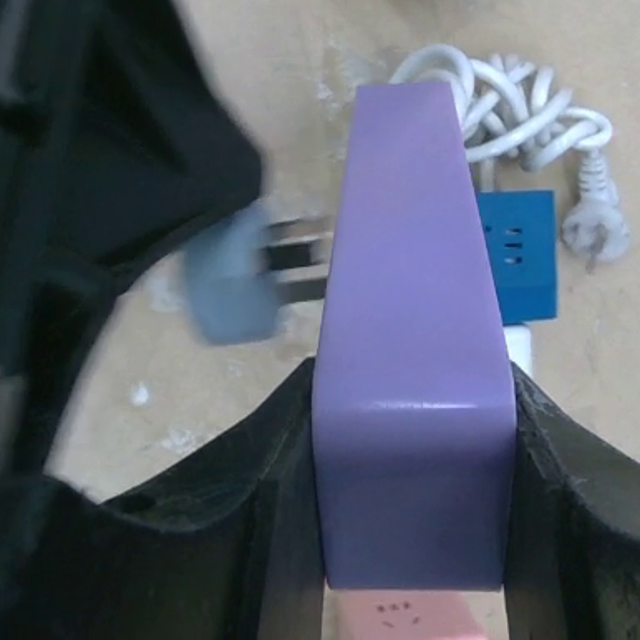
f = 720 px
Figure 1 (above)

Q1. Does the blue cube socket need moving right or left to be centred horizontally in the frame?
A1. Left

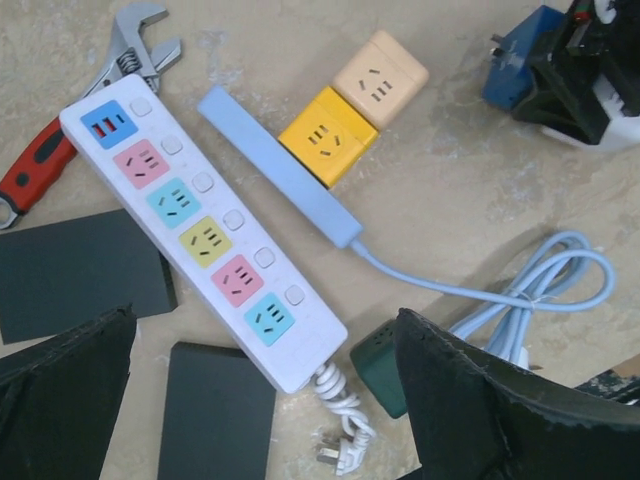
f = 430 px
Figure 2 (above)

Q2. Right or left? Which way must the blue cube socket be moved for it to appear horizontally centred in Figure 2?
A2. Right

